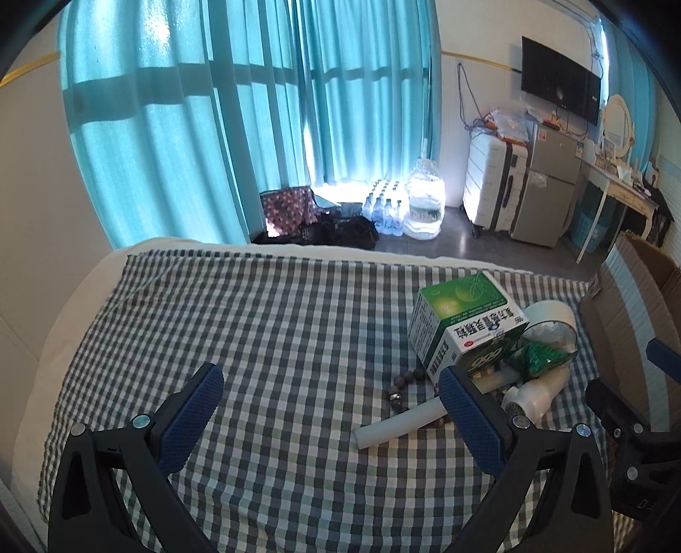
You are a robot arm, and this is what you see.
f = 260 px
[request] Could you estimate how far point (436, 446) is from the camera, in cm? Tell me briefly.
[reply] That's 20.3 centimeters.
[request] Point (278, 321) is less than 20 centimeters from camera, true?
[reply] no
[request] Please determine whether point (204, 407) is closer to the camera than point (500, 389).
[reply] yes
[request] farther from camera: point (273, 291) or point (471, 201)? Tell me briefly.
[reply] Point (471, 201) sits farther back.
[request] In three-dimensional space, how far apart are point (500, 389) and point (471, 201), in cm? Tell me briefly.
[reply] About 160.4 centimeters, straight-line.
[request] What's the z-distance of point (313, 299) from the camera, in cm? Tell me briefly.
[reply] Approximately 33.7 centimeters.
